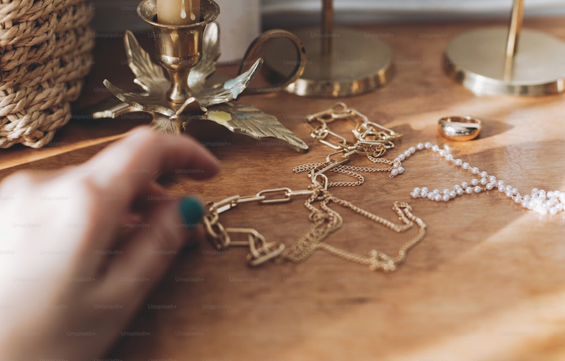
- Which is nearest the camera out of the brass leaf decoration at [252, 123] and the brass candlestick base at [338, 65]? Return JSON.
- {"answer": "brass leaf decoration"}
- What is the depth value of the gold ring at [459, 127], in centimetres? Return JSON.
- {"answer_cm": 44.7}
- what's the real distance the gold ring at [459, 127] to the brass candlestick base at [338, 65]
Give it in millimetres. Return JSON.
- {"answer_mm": 94}
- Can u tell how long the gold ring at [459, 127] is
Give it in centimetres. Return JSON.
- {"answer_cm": 2.3}
